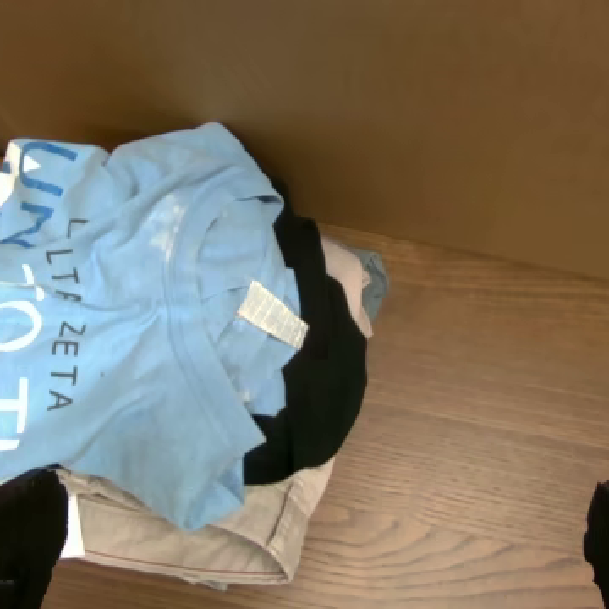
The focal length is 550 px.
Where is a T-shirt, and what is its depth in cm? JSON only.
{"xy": [104, 357], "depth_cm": 32.0}
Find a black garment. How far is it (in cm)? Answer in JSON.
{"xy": [307, 430], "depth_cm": 35.8}
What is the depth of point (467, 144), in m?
0.38
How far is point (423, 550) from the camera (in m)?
0.43
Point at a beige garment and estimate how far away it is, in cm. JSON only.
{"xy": [244, 550], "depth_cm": 37.2}
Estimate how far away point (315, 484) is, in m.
0.39
